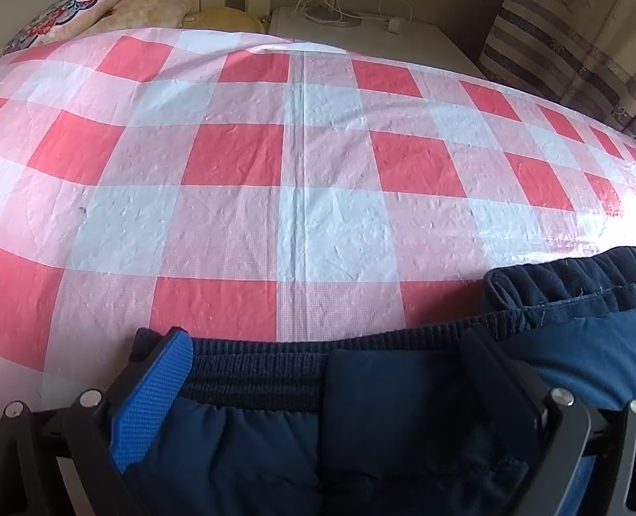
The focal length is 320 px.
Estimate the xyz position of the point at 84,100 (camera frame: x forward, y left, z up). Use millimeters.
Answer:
(172, 175, 113)

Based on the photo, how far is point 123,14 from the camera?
46.7 centimetres

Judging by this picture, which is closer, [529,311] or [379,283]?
[529,311]

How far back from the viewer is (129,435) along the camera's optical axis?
6.5cm

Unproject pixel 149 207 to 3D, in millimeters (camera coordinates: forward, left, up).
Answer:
(157, 91, 26)

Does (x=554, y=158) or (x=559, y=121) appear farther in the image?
(x=559, y=121)

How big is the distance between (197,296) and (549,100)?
89.1cm

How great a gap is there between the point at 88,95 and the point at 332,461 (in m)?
0.275

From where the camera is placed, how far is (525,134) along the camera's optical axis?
0.801ft

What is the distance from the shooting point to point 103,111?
17.9 centimetres

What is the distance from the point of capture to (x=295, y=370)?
118 millimetres

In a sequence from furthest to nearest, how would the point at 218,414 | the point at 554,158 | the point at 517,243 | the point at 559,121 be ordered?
the point at 559,121 > the point at 554,158 > the point at 517,243 > the point at 218,414

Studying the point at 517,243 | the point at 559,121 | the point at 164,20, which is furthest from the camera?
the point at 164,20

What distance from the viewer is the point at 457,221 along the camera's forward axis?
0.176m

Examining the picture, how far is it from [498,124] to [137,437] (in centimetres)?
32.5

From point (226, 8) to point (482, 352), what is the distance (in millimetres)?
960

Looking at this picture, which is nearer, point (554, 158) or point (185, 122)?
point (185, 122)

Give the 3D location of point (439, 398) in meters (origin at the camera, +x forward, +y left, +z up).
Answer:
(0.110, -0.046, -0.055)

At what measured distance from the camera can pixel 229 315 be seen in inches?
5.32

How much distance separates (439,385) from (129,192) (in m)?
0.184

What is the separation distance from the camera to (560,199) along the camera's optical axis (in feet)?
0.674

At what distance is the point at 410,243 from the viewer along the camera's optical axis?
164mm

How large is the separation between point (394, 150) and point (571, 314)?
146 mm
